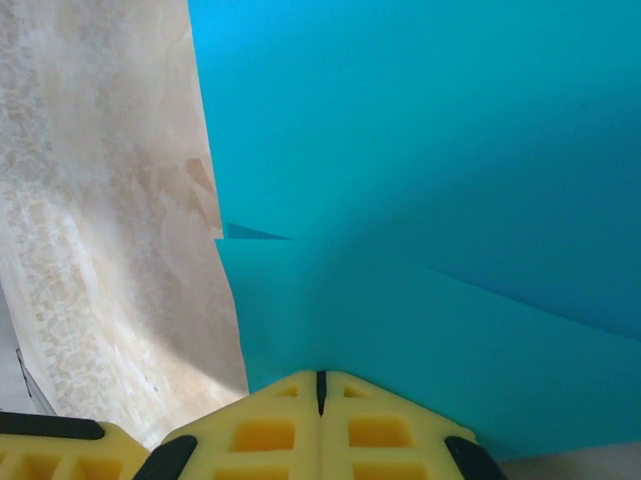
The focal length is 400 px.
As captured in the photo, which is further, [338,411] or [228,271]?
[228,271]

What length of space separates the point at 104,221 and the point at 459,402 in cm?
16.7

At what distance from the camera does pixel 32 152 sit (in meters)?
0.233

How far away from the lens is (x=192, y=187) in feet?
0.382

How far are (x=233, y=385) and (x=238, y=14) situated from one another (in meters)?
0.107

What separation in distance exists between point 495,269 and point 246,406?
0.050 metres

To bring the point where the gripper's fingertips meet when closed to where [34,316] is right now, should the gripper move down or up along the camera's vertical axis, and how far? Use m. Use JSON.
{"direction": "down", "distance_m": 0.034}

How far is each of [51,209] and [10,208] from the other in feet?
0.427

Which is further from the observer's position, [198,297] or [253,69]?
[198,297]

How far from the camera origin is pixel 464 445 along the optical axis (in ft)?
0.198

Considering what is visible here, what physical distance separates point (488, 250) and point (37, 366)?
1.735 ft

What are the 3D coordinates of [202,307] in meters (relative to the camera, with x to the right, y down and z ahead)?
(-0.039, 0.021, 0.131)

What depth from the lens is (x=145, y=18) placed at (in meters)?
0.112

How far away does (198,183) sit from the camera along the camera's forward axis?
11.4 cm

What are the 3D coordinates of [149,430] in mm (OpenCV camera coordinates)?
(-91, 99, 208)

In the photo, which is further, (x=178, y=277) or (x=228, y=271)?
(x=178, y=277)

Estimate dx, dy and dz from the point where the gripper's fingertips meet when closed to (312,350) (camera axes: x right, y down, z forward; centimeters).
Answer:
(-0.2, -1.0, 0.0)

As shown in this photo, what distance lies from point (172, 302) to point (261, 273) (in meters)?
0.064

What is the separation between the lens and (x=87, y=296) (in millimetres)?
226

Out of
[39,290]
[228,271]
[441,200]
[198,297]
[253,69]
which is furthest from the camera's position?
[39,290]

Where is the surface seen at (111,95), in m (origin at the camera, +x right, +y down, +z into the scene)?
(-0.075, -0.053, 0.139)

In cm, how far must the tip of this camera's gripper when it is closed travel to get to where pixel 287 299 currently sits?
2.4

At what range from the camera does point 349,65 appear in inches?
2.68

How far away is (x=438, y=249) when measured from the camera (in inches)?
2.60

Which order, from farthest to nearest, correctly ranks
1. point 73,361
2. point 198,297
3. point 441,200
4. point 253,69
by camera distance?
point 73,361, point 198,297, point 253,69, point 441,200

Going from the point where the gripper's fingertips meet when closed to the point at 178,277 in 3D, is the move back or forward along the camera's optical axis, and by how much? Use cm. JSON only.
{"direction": "forward", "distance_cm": 4.4}

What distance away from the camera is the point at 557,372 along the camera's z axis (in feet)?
0.189
